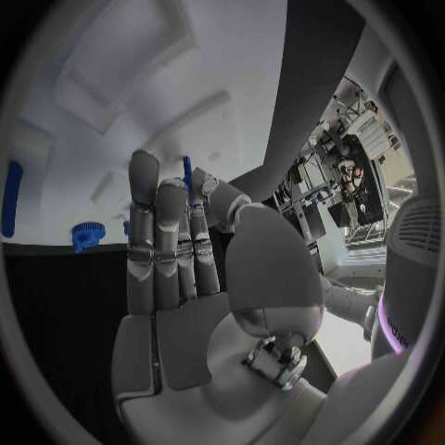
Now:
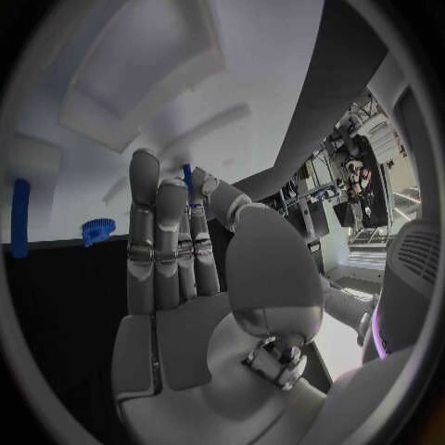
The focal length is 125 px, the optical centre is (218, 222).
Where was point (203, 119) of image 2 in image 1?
[186, 107]
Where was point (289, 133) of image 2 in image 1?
[274, 125]
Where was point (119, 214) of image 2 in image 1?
[108, 218]
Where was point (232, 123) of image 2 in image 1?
[214, 111]
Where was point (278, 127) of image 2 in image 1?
[262, 117]
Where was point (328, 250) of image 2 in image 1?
[326, 252]
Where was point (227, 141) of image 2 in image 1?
[212, 131]
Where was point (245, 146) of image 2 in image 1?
[230, 137]
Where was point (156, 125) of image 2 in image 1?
[142, 113]
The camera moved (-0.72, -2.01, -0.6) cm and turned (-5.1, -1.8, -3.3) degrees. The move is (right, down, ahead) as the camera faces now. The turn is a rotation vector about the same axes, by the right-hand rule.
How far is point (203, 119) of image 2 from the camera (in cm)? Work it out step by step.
Same point in image 1: (186, 107)
Lens distortion: too large to triangulate
Estimated depth: about 8.3 cm
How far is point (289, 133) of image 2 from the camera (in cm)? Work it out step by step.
Same point in image 1: (274, 125)
Lens distortion: too large to triangulate
Estimated depth: about 14.2 cm
